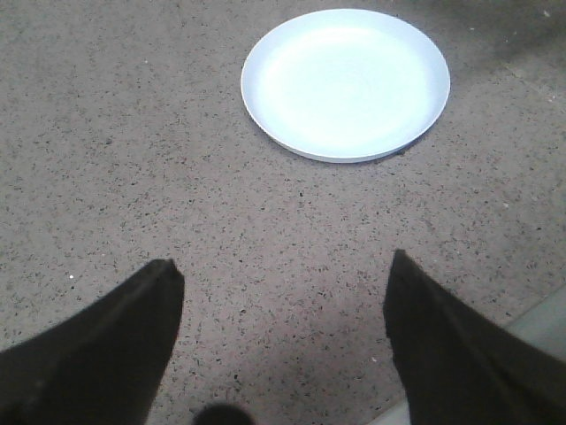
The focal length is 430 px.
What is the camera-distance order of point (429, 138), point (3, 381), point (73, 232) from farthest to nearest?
1. point (429, 138)
2. point (73, 232)
3. point (3, 381)

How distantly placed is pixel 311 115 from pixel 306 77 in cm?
4.7

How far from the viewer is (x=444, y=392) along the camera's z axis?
0.085 meters

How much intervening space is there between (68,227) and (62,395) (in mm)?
313

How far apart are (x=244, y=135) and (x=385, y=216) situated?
5.61 inches

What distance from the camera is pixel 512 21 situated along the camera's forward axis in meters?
0.443

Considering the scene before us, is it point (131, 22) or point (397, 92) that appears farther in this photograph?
point (131, 22)

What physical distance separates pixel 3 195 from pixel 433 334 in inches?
15.26

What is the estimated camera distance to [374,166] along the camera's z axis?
360 millimetres

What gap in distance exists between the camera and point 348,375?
0.277m

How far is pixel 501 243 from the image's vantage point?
318 millimetres

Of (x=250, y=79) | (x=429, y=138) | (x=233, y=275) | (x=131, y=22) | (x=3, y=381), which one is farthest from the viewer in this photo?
(x=131, y=22)

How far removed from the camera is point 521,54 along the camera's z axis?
0.418m

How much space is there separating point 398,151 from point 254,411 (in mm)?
226

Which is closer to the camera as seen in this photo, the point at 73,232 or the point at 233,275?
the point at 233,275

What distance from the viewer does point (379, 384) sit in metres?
0.274

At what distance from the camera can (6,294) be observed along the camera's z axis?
322 millimetres

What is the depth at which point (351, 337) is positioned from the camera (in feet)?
0.951

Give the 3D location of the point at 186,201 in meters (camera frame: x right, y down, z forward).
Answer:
(-0.080, 0.007, 0.355)

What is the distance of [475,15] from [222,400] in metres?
0.431

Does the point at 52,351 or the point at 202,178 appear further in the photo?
the point at 202,178

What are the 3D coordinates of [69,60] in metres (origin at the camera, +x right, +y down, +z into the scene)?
(-0.224, -0.138, 0.457)

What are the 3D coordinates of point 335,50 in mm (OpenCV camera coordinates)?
(51, -141, 431)
